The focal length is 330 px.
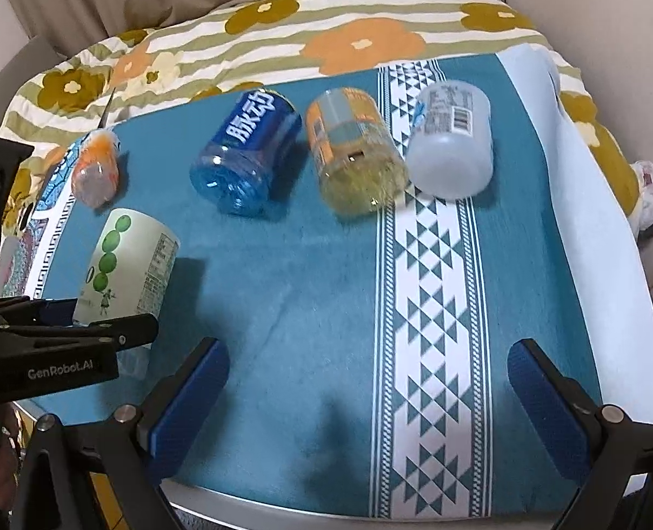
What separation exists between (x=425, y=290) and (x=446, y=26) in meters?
0.77

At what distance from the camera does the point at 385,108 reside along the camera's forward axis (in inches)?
11.14

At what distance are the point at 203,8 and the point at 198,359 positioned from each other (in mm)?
1546

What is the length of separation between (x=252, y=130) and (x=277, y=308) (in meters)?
0.13

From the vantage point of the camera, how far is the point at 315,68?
63.6 cm

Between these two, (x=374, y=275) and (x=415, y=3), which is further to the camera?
(x=415, y=3)

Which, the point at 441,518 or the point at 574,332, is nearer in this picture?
the point at 441,518

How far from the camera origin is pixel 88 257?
29.1cm

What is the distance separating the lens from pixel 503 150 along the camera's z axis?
235 millimetres

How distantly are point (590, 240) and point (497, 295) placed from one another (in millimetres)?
70

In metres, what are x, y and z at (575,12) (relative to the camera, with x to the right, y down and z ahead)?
(0.650, -0.685, 0.501)

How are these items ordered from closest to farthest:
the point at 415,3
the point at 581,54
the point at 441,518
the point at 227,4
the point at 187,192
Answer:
the point at 441,518, the point at 187,192, the point at 581,54, the point at 415,3, the point at 227,4

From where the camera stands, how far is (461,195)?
21.3 cm

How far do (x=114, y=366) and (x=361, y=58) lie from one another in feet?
2.37

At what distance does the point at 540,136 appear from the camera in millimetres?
223

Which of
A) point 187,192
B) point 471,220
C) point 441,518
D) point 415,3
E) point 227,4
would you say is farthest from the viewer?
point 227,4

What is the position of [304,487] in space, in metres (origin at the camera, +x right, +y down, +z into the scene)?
(-0.018, 0.134, 0.168)

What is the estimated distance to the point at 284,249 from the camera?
0.24 metres

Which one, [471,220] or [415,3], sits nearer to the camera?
[471,220]

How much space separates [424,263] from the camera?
0.696 feet

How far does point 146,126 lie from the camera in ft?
1.21

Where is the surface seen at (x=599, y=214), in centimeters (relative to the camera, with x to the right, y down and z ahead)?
(15.5, -2.7, 14.1)

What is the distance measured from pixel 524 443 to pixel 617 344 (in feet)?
0.26
